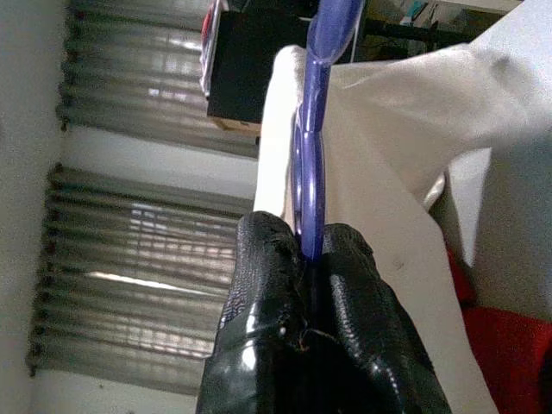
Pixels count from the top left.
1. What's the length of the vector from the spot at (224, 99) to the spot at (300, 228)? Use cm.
Approximately 91.4 centimetres.
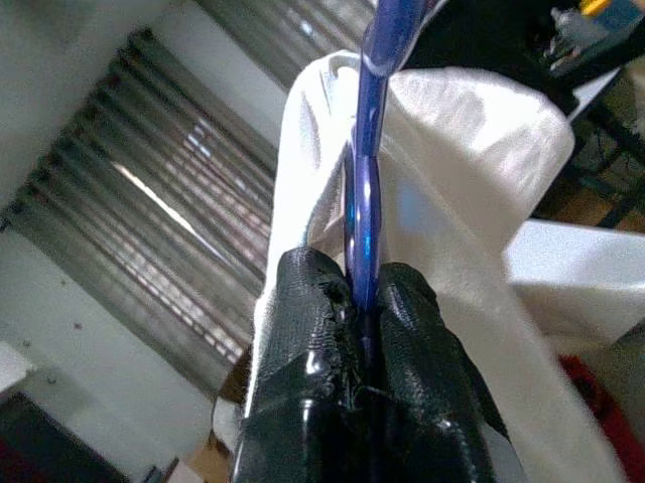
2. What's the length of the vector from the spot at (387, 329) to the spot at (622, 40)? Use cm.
Approximately 111.1 centimetres.
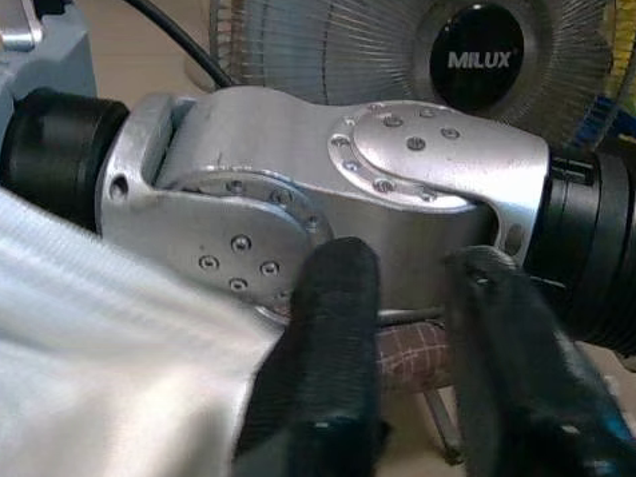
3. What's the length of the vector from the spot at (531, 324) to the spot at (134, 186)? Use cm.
Approximately 11.2 centimetres.
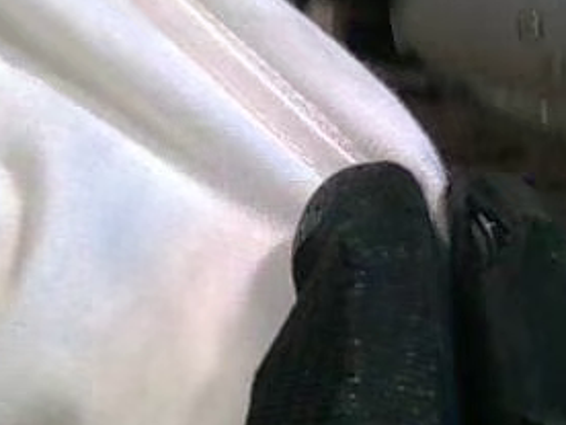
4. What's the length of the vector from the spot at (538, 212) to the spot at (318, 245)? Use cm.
Approximately 2.2 centimetres.
